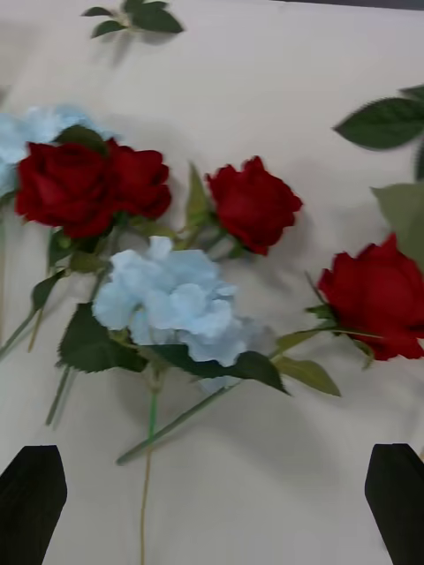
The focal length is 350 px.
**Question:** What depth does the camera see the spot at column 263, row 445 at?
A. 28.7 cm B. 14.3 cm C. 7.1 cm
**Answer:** A. 28.7 cm

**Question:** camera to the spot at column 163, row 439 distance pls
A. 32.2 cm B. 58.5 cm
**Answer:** A. 32.2 cm

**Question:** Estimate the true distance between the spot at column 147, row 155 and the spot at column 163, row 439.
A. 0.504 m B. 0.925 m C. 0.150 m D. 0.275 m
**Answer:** D. 0.275 m

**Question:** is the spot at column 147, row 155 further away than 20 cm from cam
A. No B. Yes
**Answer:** B. Yes

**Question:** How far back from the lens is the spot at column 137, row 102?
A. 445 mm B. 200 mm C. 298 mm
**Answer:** A. 445 mm

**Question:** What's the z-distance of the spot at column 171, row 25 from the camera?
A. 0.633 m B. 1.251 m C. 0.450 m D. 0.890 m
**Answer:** C. 0.450 m

